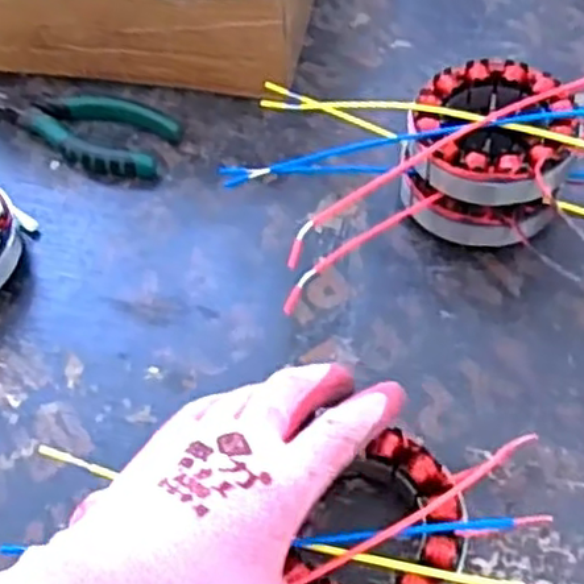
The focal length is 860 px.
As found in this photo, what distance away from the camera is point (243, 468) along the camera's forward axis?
0.312 metres

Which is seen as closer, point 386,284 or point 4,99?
point 386,284

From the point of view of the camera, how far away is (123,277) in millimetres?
465

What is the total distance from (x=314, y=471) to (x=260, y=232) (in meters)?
0.195

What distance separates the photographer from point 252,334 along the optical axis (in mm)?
446

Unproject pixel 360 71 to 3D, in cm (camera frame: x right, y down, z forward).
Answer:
(4.5, -14.6, 56.1)

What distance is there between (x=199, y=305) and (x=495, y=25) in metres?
0.298

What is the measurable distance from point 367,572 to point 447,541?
3.5 centimetres

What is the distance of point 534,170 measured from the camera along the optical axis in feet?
1.376

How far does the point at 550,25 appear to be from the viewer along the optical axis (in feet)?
1.920

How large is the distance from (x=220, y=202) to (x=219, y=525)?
0.244 m

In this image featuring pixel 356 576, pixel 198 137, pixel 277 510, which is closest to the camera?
pixel 277 510

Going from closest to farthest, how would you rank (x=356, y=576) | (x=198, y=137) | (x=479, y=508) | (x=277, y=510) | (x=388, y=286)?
1. (x=277, y=510)
2. (x=356, y=576)
3. (x=479, y=508)
4. (x=388, y=286)
5. (x=198, y=137)

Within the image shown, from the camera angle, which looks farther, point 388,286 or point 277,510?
point 388,286

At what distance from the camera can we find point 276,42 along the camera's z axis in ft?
1.633

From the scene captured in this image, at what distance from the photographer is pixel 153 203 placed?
499 millimetres

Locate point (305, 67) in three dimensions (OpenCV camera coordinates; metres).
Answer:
(0.009, -0.149, 0.560)

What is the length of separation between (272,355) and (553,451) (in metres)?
0.141

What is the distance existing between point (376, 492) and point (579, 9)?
38.7 cm

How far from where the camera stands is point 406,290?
45.9 centimetres

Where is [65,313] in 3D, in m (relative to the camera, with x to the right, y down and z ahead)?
(-0.121, 0.011, 0.458)

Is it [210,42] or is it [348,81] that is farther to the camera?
[348,81]

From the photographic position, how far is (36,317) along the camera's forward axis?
46.0 centimetres
